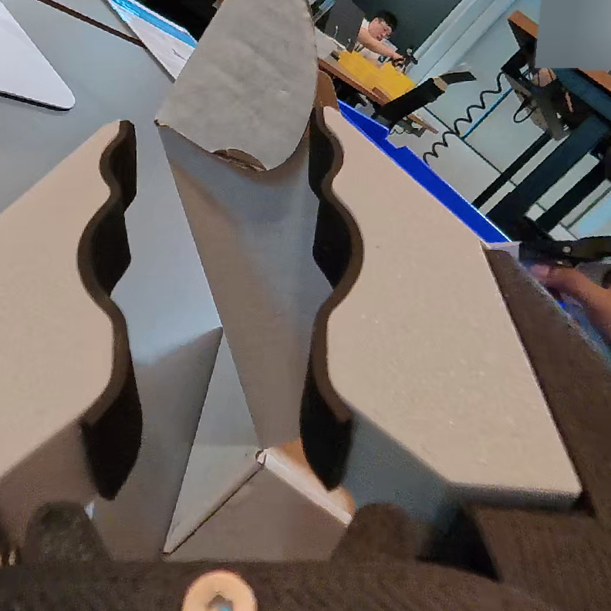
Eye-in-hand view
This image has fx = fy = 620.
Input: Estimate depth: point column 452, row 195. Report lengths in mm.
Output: 716 millimeters
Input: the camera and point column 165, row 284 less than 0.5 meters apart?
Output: Yes
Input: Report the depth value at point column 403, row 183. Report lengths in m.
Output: 0.111 meters
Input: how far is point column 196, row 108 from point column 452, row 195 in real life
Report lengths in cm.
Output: 61.6 centimeters
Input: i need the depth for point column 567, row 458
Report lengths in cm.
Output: 7.4 centimeters
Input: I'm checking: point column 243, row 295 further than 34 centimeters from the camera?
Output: No
